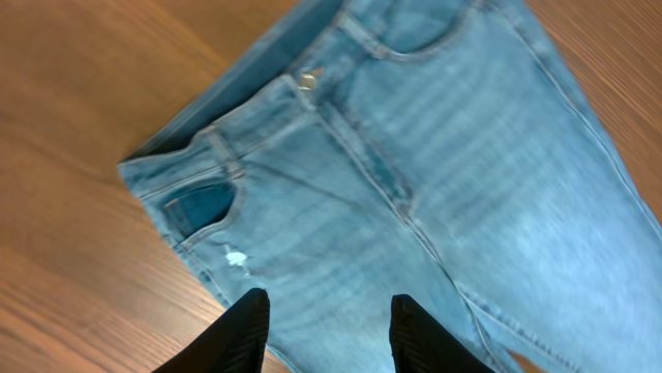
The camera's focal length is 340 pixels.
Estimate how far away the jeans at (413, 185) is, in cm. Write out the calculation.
Actual span ≈ 53.6 cm
Edge pixels: (128, 187), (633, 185)
Apparent span = sqrt((633 - 128)^2 + (187 - 185)^2) = 505 px
Depth = focal length * actual span / apparent span = 340 * 53.6 / 505 = 36.1 cm
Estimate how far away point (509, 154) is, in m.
0.350
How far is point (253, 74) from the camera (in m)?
0.317
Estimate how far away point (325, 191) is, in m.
0.346
